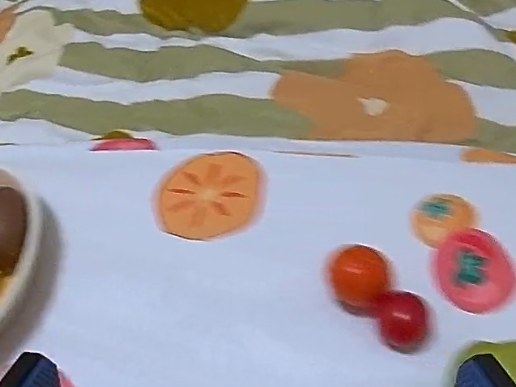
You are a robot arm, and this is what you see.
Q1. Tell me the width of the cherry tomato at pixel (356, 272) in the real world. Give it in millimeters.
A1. 35 mm

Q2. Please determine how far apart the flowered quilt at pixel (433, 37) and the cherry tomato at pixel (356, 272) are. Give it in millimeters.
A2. 571 mm

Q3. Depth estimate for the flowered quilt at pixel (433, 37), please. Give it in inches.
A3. 27.6 in

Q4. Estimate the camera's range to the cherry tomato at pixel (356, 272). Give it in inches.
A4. 11.0 in

